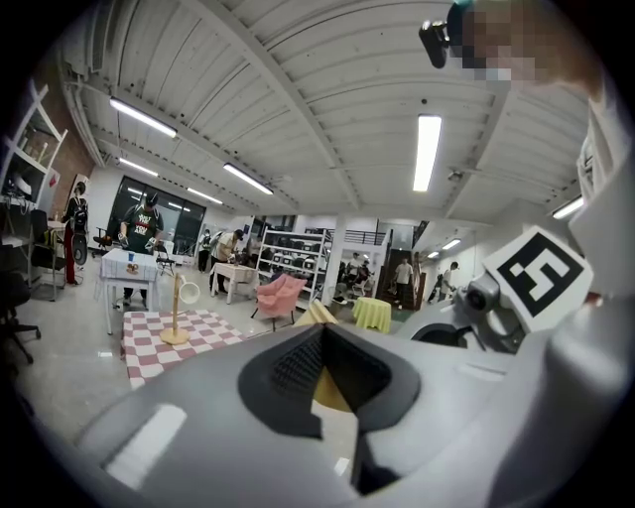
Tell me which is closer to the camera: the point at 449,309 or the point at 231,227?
the point at 449,309

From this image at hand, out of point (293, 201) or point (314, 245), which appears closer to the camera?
point (314, 245)

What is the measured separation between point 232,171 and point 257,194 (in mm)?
1943

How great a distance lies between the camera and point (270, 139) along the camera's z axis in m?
1.895

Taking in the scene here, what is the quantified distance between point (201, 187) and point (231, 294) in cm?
330.3

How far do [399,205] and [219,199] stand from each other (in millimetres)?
5259

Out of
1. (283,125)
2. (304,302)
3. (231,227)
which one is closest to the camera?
(283,125)

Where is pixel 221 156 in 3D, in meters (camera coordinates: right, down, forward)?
(-1.769, -1.751, 2.162)

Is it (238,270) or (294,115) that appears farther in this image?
(238,270)

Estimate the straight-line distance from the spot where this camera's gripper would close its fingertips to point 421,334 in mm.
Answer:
92

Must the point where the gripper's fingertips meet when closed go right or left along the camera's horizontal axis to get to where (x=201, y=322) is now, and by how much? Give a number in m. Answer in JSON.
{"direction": "left", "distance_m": 0.721}

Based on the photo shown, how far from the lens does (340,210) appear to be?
3719mm

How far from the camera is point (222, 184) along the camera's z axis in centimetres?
362.1

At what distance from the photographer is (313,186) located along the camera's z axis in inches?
124.71

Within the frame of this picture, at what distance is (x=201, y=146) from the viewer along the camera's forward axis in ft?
5.904

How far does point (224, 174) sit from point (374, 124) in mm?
3414

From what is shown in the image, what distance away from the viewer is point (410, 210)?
299.3 cm

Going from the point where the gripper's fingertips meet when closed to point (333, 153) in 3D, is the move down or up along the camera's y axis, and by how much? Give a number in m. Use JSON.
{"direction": "up", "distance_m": 1.493}

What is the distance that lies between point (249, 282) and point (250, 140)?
9.334ft

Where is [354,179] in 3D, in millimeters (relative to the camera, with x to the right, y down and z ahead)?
(655, -1364, 2578)

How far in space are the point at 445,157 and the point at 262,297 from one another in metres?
3.420

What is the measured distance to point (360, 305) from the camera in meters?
2.378

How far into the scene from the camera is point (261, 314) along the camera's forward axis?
8.697 ft

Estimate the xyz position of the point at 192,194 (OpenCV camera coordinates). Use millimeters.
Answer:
(-4516, -2064, 4234)

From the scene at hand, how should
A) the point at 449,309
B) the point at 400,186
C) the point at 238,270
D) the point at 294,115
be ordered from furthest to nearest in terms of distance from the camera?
1. the point at 238,270
2. the point at 400,186
3. the point at 294,115
4. the point at 449,309

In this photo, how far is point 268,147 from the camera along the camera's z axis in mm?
2082

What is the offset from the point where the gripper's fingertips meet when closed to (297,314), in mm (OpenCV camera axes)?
(-483, 1268, 2952)
